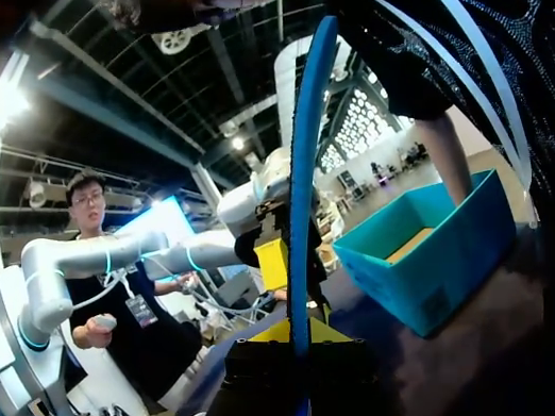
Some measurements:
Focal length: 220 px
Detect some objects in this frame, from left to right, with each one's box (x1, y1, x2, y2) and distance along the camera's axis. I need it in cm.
- monitor screen: [115, 196, 195, 246]; 171.1 cm
- name badge: [125, 295, 158, 328]; 66.1 cm
- teal storage bin: [333, 170, 516, 337]; 27.1 cm

